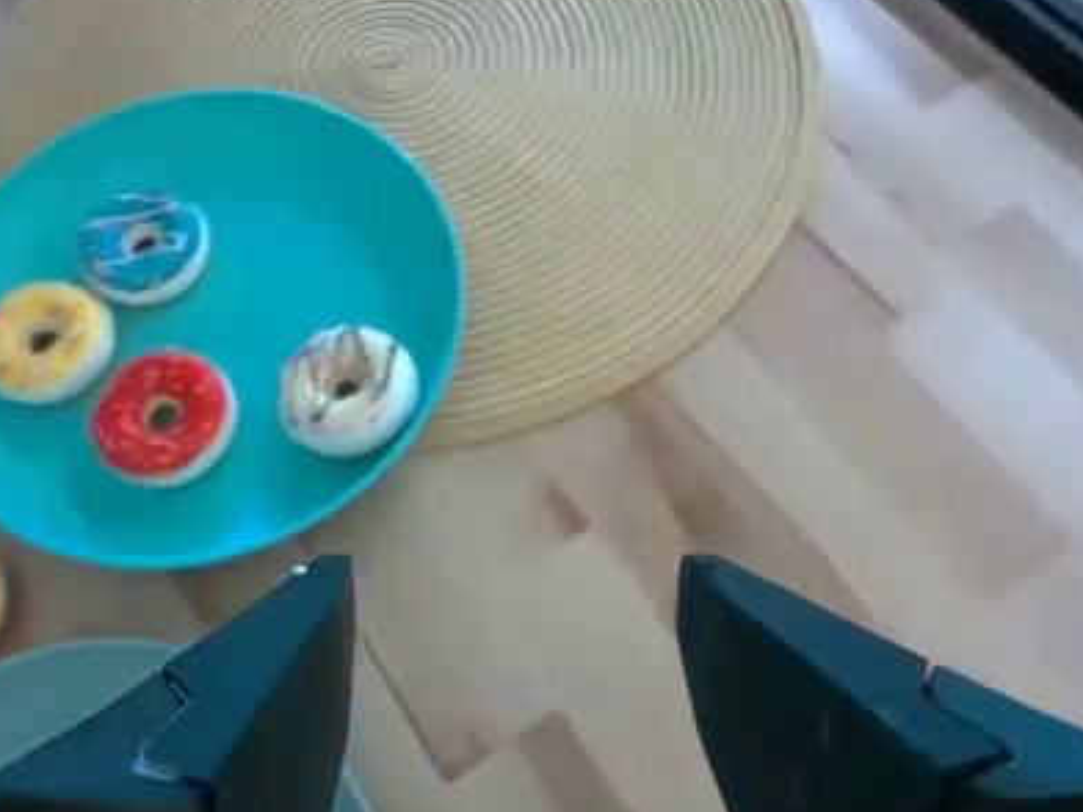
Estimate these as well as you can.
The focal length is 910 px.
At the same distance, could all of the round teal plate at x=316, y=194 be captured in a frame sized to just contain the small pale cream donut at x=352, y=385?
No

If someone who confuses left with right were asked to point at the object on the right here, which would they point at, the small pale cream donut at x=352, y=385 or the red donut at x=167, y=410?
The red donut

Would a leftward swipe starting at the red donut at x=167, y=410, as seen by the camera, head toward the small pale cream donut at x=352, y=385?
No

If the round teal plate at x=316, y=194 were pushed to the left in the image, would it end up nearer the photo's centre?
No

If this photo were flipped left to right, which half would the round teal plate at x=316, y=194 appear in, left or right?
Right

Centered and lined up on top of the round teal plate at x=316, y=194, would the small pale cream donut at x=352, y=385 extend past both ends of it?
No

